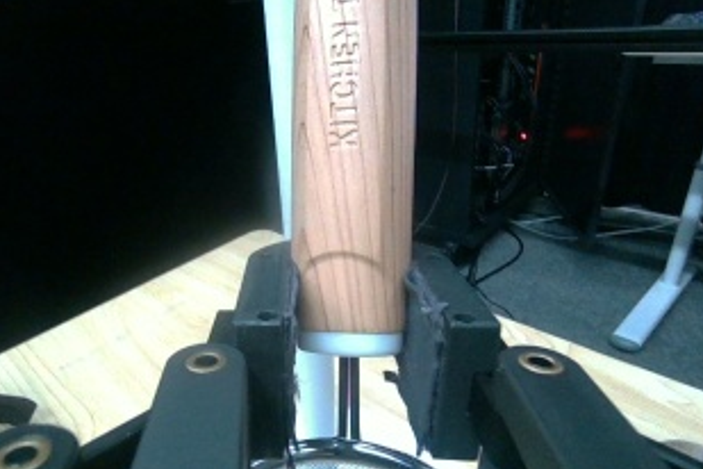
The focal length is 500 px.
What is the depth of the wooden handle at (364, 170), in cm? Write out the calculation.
Real size ≈ 2.3 cm
Edges: (294, 170), (410, 170)
Size in the image = 410 - 294 = 116 px
Distance from the camera = focal length · real size / size in the image = 500 · 2.3 / 116 = 9.9 cm
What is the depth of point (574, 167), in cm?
182.7
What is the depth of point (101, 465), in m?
0.065
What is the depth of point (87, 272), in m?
1.328
